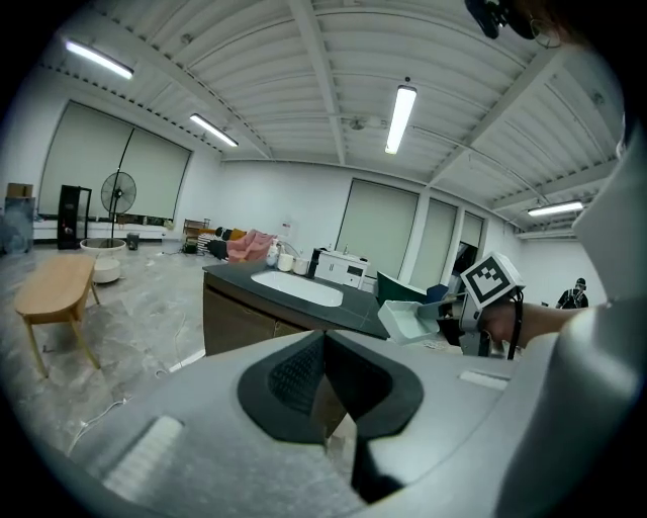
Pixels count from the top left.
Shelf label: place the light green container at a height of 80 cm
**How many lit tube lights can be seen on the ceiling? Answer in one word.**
Four

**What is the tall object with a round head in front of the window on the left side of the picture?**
It is a standing fan.

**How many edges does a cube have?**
Twelve edges

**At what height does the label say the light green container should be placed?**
At 80 cm

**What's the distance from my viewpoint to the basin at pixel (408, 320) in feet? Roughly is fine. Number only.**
1

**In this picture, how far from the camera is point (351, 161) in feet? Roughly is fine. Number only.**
10

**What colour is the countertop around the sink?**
The countertop is dark grey.

